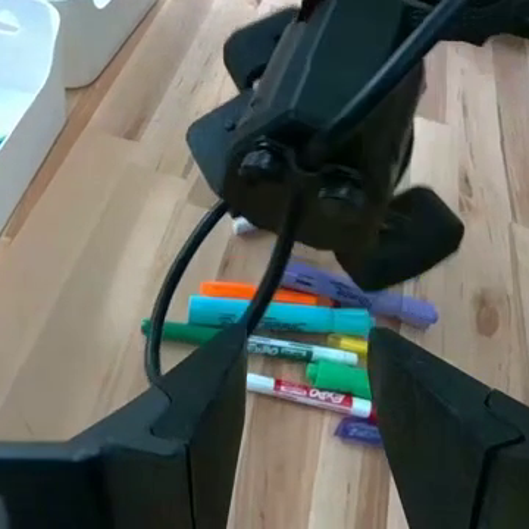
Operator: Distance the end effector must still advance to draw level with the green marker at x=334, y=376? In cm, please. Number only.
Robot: 15.3
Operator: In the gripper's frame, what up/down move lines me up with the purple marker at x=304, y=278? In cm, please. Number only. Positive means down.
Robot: 6.0
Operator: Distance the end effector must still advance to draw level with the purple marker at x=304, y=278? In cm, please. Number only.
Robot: 20.3
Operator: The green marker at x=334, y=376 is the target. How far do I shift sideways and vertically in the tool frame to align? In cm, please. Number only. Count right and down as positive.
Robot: [2.6, 10.5]
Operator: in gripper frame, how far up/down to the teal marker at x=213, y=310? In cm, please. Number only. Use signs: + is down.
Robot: 7.2
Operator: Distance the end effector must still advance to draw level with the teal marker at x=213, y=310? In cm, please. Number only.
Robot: 17.6
